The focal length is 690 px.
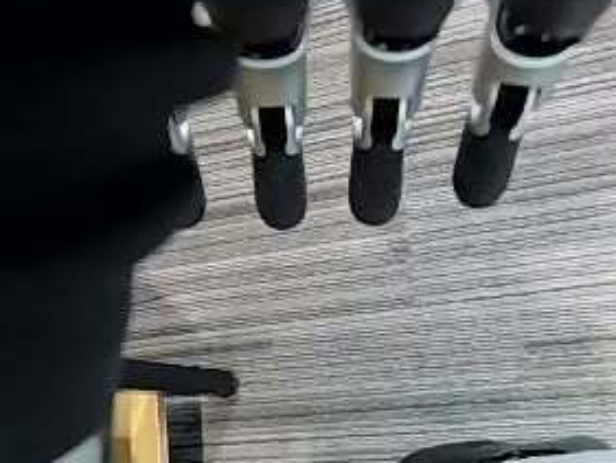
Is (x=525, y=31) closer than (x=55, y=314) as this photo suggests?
No

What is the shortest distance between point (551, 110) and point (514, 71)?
497 mm

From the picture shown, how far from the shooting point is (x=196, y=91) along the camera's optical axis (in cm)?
6.7

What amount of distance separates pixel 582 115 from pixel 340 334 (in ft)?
0.870

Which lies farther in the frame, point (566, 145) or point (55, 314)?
point (566, 145)

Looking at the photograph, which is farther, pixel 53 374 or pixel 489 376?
pixel 489 376

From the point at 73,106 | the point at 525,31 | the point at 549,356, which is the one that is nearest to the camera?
the point at 73,106

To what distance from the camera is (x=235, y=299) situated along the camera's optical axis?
0.655 m

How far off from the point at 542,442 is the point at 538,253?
0.508 ft

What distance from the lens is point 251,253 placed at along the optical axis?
66.1 centimetres

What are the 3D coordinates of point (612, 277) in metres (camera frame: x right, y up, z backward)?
(0.241, -0.040, -0.573)

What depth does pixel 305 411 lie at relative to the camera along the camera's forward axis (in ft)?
2.003

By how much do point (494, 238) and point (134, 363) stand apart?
0.319m

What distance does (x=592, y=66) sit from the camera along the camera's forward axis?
619 mm

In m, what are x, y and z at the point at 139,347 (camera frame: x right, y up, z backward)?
(-0.169, -0.116, -0.672)

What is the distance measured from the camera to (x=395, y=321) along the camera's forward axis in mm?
608

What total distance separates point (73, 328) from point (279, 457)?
0.584 meters

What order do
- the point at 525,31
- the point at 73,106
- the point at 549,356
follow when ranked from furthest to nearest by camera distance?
1. the point at 549,356
2. the point at 525,31
3. the point at 73,106

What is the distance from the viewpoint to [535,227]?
59.8 centimetres

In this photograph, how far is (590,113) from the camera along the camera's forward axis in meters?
0.610

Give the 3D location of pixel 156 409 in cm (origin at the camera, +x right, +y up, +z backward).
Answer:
(-12.4, -14.6, -54.5)

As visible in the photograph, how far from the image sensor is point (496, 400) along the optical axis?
1.872 feet
